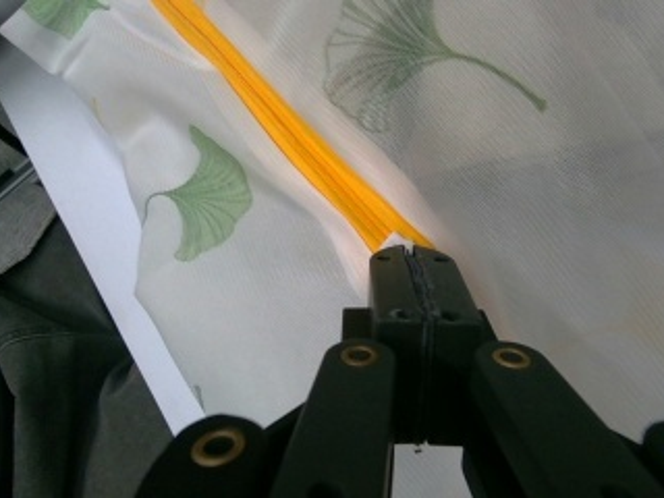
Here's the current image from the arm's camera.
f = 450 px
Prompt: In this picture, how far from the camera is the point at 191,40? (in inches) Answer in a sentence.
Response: The range from the camera to the point at 191,40 is 8.0 in.

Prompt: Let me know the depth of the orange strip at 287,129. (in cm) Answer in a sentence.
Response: Seen from the camera, the orange strip at 287,129 lies at a depth of 18.2 cm.

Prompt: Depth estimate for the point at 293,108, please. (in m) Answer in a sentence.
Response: Relative to the camera, the point at 293,108 sits at a depth of 0.186 m.

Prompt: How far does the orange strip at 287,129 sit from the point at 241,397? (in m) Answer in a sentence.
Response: distance from the point at 241,397 to the orange strip at 287,129 is roughly 0.107 m

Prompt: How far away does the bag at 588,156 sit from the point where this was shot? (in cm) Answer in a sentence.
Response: The depth of the bag at 588,156 is 16.7 cm.

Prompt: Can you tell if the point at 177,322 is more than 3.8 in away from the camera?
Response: Yes.

